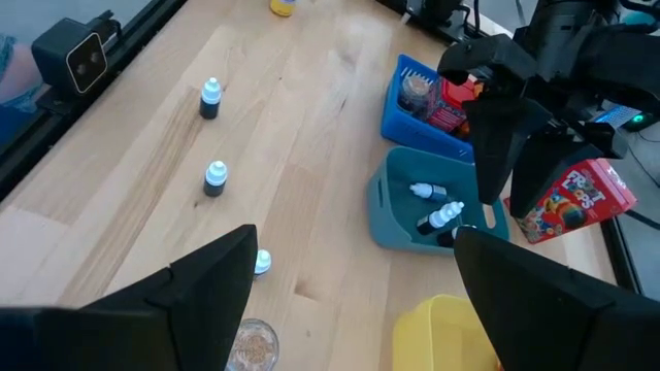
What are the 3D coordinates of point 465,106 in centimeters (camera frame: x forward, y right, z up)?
(26.1, 10.7, 6.0)

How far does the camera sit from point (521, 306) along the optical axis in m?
0.08

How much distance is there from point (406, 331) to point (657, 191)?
11.290ft

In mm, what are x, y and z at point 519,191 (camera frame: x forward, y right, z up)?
(278, 159, -6)

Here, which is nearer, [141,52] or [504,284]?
[504,284]

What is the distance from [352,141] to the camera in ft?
1.38

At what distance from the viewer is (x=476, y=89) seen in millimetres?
416

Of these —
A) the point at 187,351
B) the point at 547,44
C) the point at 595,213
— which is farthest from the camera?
the point at 595,213

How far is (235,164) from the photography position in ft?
1.12

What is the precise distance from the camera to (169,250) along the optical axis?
0.28 metres

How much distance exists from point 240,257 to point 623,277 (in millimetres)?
627

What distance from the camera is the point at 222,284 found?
7.9 centimetres

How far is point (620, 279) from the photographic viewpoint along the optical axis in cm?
49.6

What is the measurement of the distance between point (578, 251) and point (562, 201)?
137 millimetres

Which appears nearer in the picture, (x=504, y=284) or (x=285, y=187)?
(x=504, y=284)

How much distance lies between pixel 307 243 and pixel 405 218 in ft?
0.42

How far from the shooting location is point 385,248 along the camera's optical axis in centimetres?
36.5

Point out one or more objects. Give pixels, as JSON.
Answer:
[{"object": "grey-blue tray", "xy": [397, 210]}]
